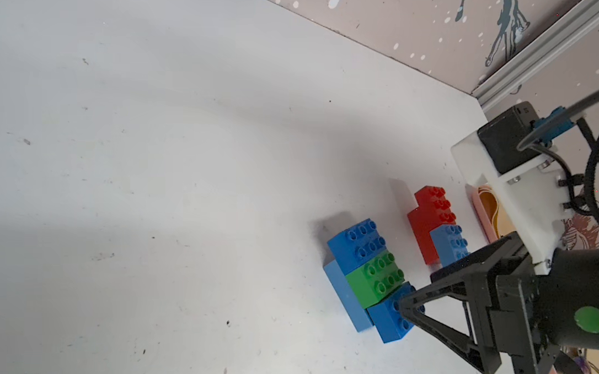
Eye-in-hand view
Is point 218,115 in excess of 83 cm from the lens?
no

Which has the larger distance to the camera, point 556,180 or point 582,60?
point 582,60

In terms of depth, which comes first from the camera: point 506,82 or point 562,255?
point 562,255

Give me the range from the camera to point 44,105. In centimetres, please.
about 26.7 cm

How far does the camera sit from point 470,64, in centimetres?
about 82.1 cm

Length of the straight line joining point 218,115 and point 44,105, in centimetres?
about 13.6 cm

How far would I have to move to get from point 582,60 to point 562,255 in a straight line, in centimetres?
about 69.1 cm

